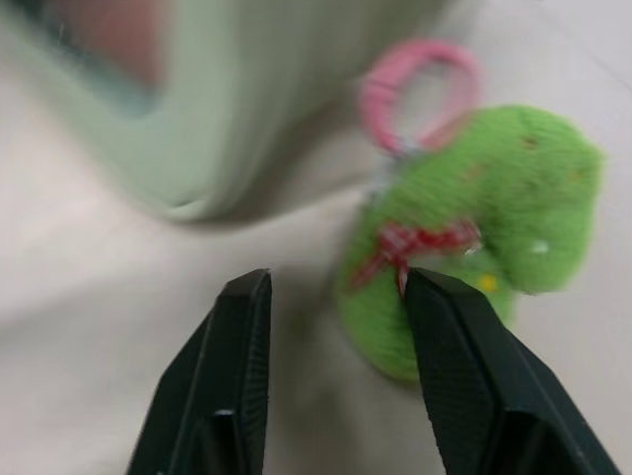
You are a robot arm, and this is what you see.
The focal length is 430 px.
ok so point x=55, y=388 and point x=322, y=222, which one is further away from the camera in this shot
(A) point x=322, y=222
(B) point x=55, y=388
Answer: A
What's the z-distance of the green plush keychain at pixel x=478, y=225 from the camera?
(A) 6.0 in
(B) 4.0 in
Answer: B
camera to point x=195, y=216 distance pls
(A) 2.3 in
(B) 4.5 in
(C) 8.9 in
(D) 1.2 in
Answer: B
